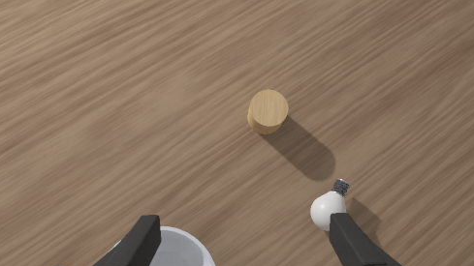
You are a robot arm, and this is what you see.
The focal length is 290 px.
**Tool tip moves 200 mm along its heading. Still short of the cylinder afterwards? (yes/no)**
No

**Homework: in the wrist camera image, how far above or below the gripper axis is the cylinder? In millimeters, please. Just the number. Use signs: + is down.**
-41

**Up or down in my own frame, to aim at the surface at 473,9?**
up

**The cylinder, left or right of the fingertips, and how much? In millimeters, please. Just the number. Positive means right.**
+21

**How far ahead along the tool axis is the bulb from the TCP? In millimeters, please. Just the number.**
102

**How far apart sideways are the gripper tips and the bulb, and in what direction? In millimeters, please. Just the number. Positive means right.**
+74

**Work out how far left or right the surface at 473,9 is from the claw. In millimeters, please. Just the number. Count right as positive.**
+271

